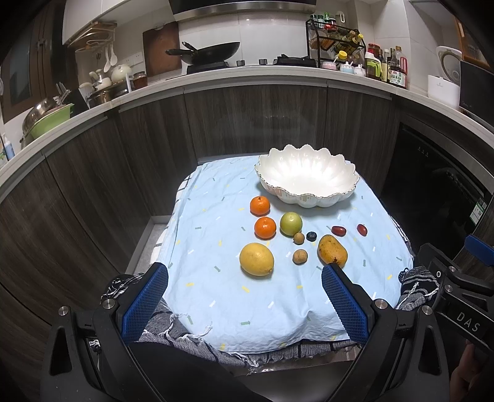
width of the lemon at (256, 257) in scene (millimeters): 57
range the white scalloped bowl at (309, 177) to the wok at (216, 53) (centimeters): 77
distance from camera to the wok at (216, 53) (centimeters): 70
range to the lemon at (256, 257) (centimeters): 30
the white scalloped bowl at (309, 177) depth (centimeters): 55
